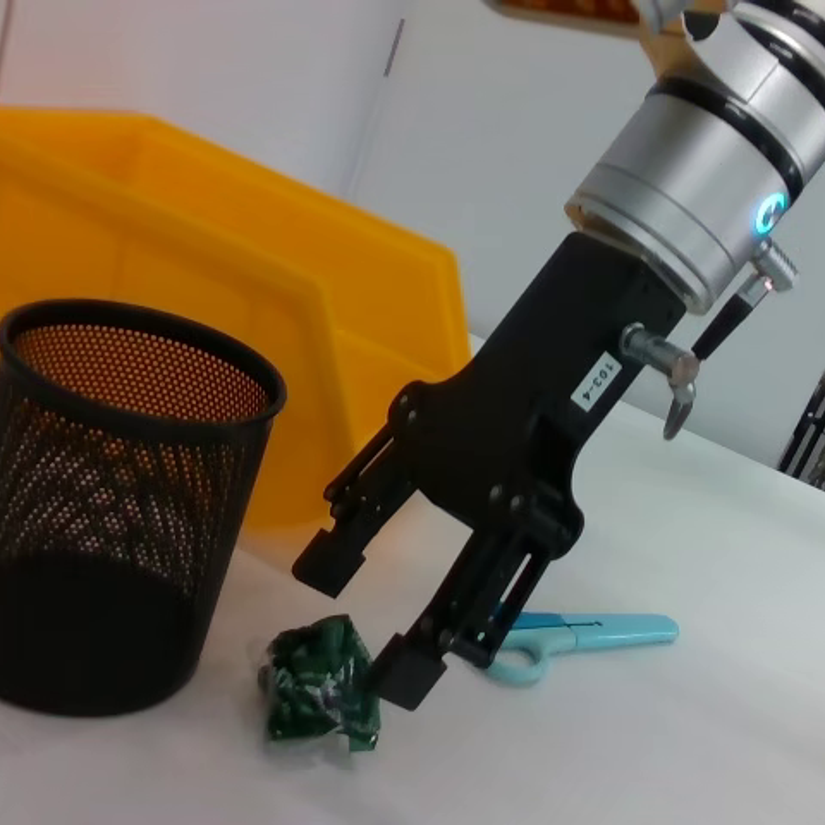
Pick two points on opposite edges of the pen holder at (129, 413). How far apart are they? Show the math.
Physical size ≈ 12.7 cm
Edges: (85, 714), (149, 312)
Size in pixels = √((149 - 85)² + (714 - 312)²) = 407 px
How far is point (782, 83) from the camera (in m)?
0.306
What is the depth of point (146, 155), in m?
0.536
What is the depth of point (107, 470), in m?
0.286
